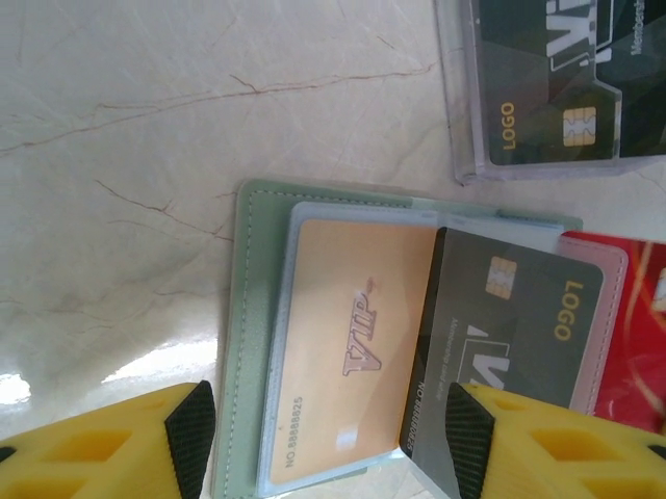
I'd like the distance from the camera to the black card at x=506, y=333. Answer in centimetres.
11.9 cm.
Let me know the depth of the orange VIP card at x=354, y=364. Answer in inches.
5.2 in.
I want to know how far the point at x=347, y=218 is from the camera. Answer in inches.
Looks like 4.7 in.
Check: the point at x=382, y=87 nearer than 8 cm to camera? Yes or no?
no
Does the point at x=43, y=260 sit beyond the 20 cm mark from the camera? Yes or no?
no
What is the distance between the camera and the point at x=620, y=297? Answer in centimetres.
Estimated at 9.6 cm.
